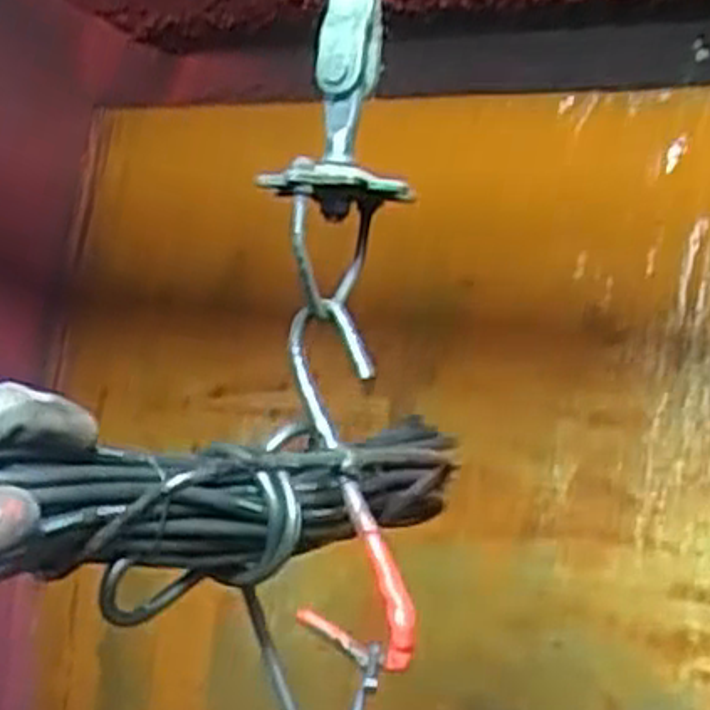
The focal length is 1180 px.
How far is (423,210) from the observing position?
132.0 cm

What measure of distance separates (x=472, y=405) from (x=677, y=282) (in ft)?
0.834

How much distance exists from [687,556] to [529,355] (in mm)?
268

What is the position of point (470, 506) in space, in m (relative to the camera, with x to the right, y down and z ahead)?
(0.128, 0.168, 1.326)

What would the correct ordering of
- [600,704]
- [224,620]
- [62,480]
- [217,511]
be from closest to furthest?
[62,480] < [217,511] < [600,704] < [224,620]

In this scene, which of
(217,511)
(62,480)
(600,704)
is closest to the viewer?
(62,480)

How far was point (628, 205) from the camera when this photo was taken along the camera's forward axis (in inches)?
50.94

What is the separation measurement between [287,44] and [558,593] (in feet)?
2.618

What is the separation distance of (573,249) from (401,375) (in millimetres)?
238

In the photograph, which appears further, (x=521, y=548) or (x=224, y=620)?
(x=224, y=620)

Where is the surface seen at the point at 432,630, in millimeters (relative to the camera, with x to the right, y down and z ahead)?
(86, 309, 1339)

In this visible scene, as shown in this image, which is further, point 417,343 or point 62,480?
point 417,343

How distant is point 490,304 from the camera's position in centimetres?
136.8

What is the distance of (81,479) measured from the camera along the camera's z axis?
0.518 m

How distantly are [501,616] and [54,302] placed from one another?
28.41 inches

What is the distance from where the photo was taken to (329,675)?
4.623ft

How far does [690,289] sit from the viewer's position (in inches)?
49.78

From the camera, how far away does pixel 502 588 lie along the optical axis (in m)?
1.306

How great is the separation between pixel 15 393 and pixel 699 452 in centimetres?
89.4

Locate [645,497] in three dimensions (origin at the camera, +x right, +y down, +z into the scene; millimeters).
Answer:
(297, 146, 1234)

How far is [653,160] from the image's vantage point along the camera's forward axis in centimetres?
127.0

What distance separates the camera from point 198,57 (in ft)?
5.618
